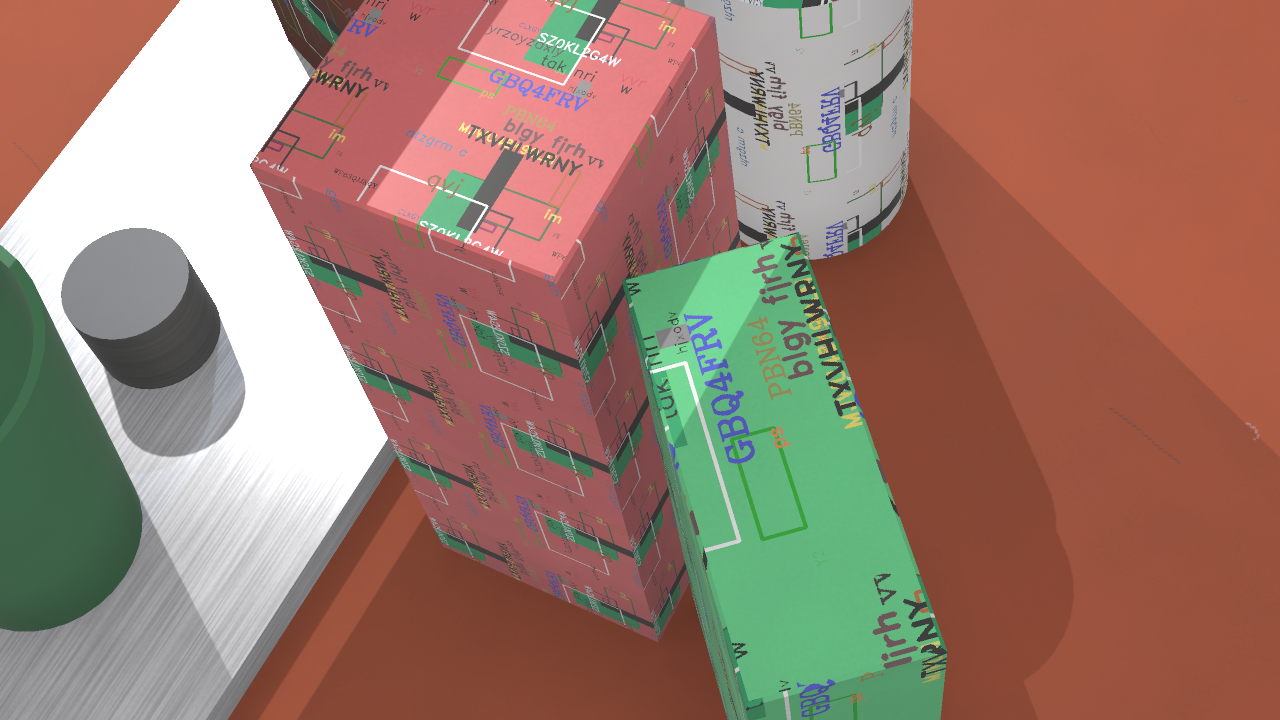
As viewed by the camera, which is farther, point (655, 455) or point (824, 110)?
point (824, 110)

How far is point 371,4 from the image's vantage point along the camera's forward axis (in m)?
0.395

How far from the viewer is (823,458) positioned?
356mm

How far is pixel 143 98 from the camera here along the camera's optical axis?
0.631 meters

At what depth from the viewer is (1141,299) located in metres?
0.566

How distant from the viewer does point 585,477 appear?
44.1 centimetres

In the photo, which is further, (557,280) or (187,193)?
(187,193)

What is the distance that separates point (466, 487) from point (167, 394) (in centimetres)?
13.1

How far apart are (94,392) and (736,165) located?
0.211 m

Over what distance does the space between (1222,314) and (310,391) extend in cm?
27.8

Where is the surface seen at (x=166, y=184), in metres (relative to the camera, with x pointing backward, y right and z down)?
(-0.612, -0.156, -0.058)

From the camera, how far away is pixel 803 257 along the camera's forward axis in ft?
1.242

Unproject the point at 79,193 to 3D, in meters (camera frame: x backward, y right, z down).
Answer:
(-0.615, -0.186, -0.055)

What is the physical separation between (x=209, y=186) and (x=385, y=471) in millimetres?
120

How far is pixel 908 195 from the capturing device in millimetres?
593

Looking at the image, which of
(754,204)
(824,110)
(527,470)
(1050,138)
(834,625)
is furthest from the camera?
(1050,138)

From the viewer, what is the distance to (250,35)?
2.098 ft
